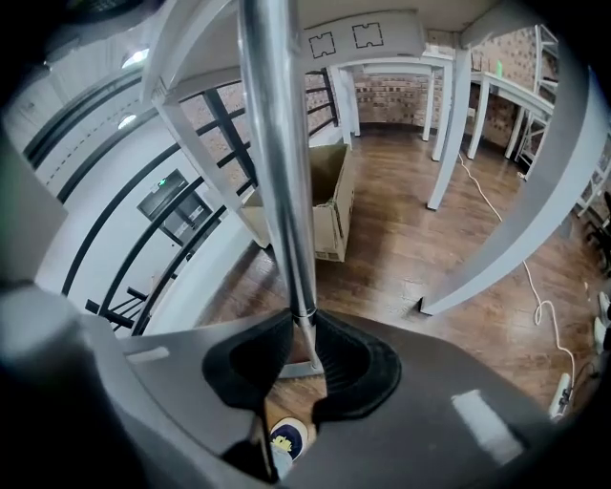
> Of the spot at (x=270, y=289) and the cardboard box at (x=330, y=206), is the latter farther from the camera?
nope
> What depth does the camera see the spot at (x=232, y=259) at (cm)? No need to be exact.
around 63 centimeters
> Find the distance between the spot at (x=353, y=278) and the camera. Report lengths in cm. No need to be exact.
around 43 centimeters
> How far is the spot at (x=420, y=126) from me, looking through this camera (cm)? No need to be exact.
around 93 centimeters
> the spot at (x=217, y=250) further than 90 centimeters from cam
nope
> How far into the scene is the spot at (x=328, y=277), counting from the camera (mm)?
around 457 millimeters
